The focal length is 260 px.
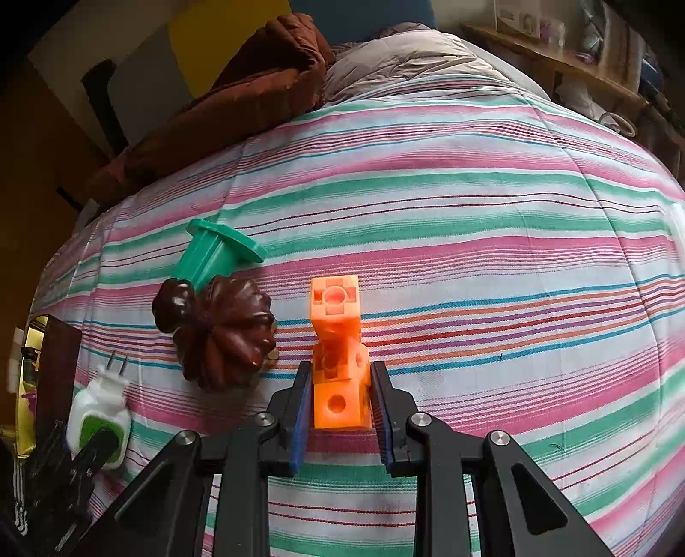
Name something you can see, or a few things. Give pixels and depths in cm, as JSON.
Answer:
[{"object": "bedspread", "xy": [470, 223], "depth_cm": 14.5}]

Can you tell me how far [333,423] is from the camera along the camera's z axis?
0.096 meters

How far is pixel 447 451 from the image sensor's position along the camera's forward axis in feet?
0.198

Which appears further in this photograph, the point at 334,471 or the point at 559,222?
the point at 559,222

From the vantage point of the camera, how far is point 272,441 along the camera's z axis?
0.232 ft

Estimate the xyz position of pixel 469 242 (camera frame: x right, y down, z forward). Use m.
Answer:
(0.077, -0.034, 0.140)

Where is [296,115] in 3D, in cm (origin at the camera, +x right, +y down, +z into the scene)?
(-4.8, -20.3, 23.8)

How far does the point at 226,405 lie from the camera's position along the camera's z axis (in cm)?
13.3

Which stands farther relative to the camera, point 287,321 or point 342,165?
point 342,165

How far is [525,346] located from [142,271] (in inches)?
12.08

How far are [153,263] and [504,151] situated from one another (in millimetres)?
328

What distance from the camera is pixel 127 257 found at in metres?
0.221

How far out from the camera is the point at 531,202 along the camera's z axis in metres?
0.140

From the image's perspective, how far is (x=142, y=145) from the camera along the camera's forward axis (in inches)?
10.23

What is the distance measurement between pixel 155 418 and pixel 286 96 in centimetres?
29.2

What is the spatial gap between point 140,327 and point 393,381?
20.2 cm

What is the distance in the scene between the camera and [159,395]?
14.4 centimetres

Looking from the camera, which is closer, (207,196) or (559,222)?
(559,222)
